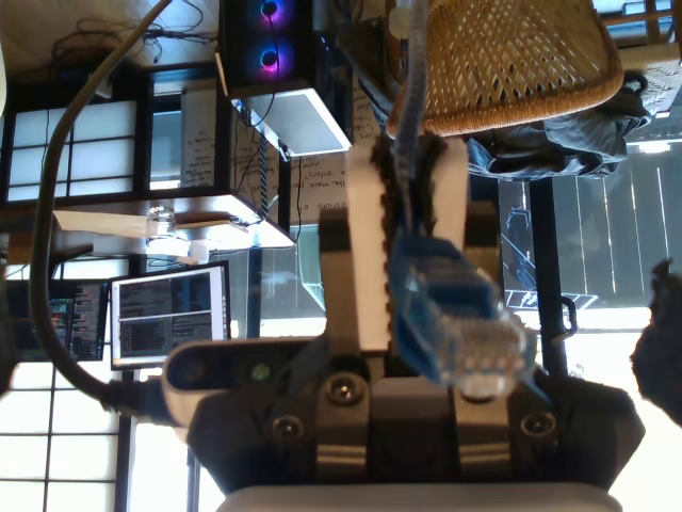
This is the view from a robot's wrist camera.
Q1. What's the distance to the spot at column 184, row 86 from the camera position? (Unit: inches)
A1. Looks like 89.3 inches.

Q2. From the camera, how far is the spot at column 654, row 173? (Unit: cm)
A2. About 252.5 centimetres.

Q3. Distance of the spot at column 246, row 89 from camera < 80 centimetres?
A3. No

